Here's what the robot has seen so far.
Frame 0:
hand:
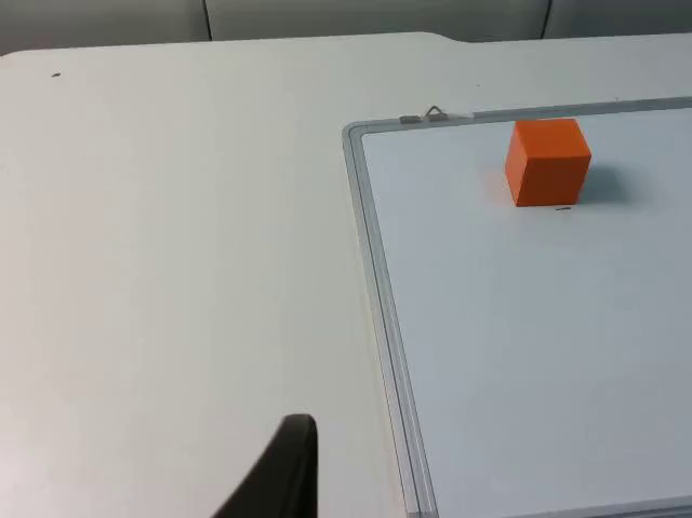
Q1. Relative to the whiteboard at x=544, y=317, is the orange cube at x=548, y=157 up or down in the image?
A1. Up.

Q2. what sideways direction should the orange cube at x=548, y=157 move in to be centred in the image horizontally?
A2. Left.

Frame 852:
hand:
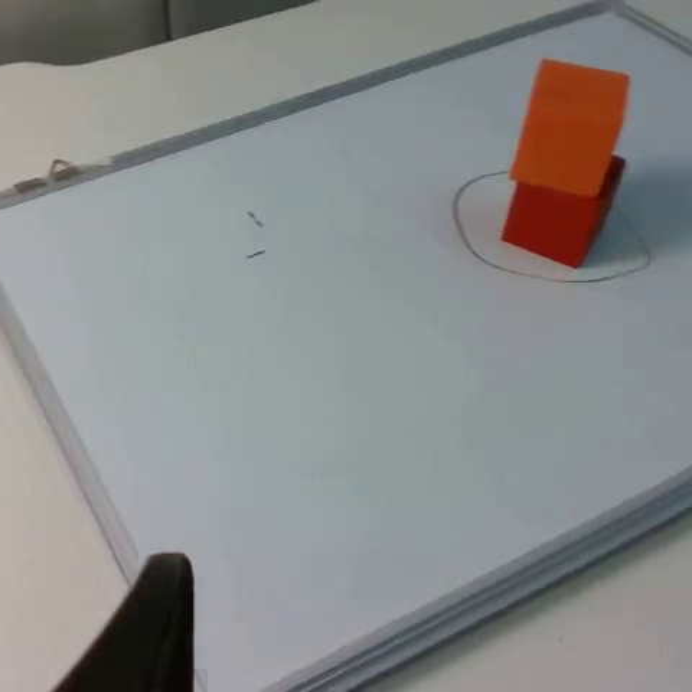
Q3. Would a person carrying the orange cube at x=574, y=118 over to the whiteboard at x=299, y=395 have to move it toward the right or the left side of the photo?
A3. Left.

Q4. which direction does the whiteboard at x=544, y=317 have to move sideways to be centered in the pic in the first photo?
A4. Left.

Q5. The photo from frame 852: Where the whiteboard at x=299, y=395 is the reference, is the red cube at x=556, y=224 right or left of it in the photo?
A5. Right.

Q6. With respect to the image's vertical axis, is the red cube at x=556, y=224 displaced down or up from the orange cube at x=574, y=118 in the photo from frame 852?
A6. Down.

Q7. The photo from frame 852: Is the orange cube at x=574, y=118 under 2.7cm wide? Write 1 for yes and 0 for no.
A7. 0

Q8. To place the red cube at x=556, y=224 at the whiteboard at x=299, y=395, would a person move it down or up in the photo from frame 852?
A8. Down.

